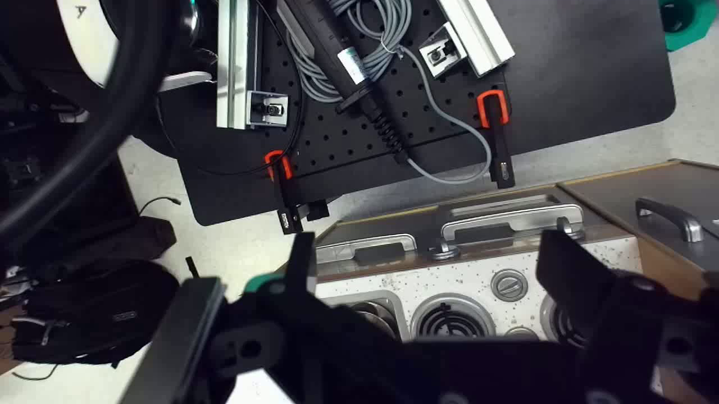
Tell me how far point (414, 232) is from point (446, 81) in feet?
1.250

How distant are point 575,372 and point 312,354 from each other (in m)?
0.053

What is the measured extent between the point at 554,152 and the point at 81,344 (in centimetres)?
151.2

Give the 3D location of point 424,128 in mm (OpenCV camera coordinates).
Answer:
(81, -93, 508)

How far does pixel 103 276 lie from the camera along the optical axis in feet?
4.411

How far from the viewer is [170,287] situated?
149.2 centimetres

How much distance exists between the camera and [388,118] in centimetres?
49.8

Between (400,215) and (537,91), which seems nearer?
(537,91)

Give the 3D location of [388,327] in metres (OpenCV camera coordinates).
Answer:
(0.051, 0.216, 0.715)

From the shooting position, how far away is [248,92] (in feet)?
1.725

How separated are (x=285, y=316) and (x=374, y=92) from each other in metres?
0.425

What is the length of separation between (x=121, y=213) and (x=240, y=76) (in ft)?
3.959

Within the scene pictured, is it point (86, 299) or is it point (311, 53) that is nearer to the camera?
point (311, 53)

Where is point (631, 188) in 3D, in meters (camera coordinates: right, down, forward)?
(0.574, -0.032, 0.871)

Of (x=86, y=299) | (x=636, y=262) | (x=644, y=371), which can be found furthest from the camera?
(x=86, y=299)

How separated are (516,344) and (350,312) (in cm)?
3.9

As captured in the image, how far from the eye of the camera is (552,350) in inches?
3.67

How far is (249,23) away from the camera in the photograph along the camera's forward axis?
52.0 cm

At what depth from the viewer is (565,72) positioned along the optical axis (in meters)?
0.471

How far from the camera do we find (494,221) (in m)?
0.747

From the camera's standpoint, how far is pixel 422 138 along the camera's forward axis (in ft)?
1.679

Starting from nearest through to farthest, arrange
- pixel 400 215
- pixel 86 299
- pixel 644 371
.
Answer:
pixel 644 371
pixel 400 215
pixel 86 299
